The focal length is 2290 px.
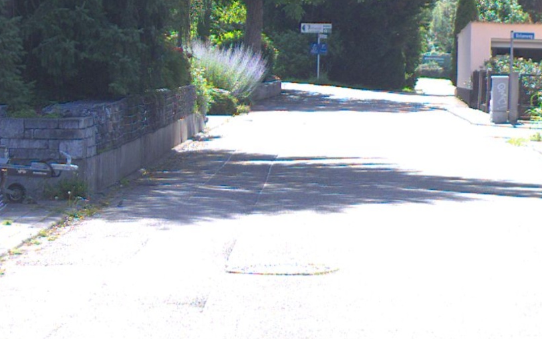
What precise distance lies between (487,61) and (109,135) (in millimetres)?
50956

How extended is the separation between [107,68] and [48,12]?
1164mm

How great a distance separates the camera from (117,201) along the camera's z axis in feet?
72.3

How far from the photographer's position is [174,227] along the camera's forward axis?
1891 centimetres

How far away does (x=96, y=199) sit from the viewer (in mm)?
21783

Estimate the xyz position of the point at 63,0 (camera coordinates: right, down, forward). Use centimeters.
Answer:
(-249, -202, 2745)

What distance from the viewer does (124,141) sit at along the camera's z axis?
24761 millimetres

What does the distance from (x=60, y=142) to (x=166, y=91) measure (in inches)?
295

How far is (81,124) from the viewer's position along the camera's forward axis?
23.2m

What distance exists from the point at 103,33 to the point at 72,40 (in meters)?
0.58

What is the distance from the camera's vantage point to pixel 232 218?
65.2 ft

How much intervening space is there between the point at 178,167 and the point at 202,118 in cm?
1015

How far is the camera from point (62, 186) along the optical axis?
23.2 m

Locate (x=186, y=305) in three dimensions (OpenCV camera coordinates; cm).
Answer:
(-49, 79, 1344)

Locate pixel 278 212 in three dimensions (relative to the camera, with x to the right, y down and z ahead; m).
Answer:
(0.07, 0.39, 20.79)

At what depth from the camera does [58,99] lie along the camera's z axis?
27625 millimetres

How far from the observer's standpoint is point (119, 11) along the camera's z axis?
27855 millimetres
